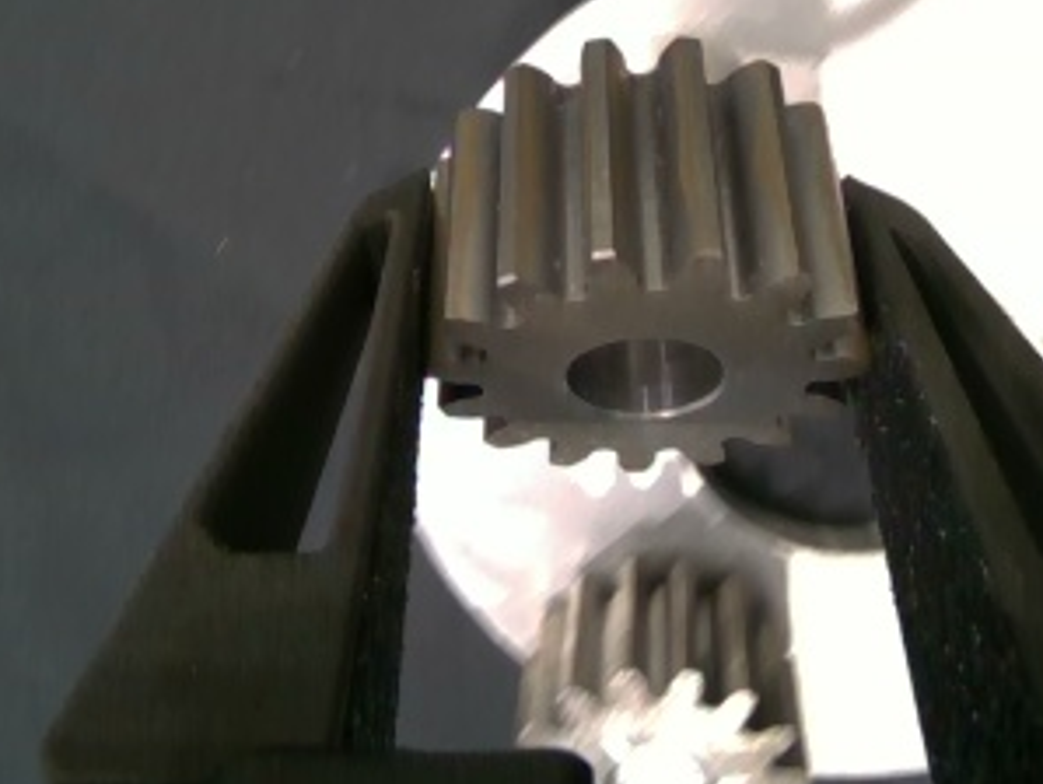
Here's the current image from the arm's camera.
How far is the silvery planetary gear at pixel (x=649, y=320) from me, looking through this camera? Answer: 10.4 centimeters
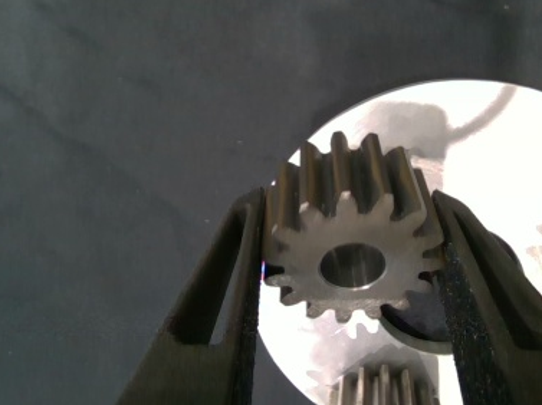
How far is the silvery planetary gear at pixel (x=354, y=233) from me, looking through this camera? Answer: 10.3 centimeters
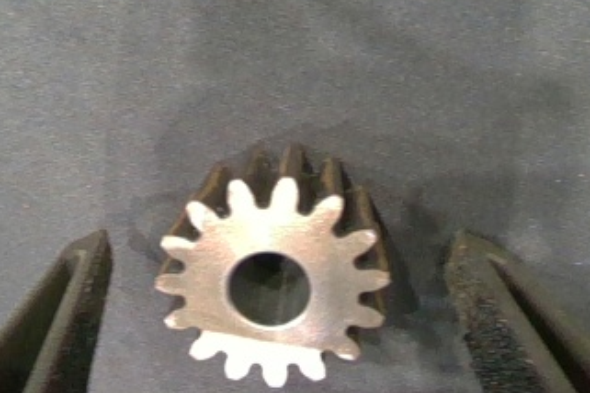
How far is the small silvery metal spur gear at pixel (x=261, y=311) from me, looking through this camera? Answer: 11.4 centimeters
